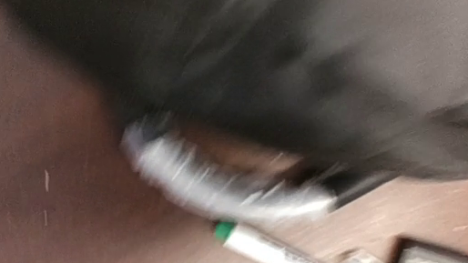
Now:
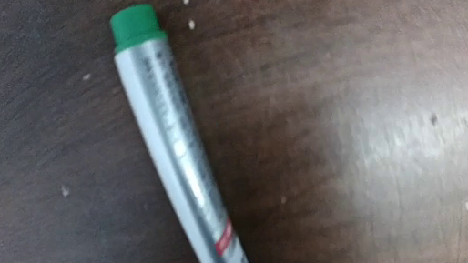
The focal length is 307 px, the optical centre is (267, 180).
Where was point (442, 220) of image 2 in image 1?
out of view
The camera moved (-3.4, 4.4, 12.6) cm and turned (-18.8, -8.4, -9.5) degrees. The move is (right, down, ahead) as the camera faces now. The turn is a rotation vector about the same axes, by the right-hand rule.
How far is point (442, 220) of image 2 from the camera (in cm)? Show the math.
In image 1: out of view, so can't triangulate
Depth ~ 7.6 cm
